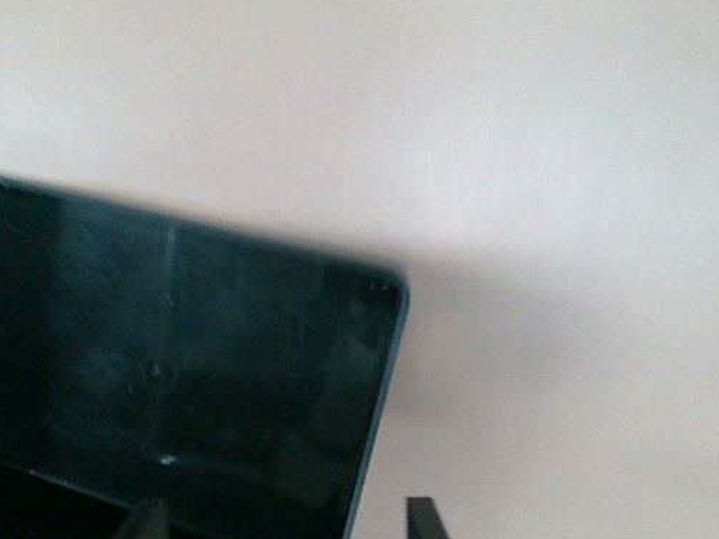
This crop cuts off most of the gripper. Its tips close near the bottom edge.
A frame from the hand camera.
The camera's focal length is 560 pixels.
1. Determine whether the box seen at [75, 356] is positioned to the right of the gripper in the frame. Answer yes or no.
no
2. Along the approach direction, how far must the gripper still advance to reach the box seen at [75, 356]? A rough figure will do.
The box seen at [75, 356] is 25 cm ahead.
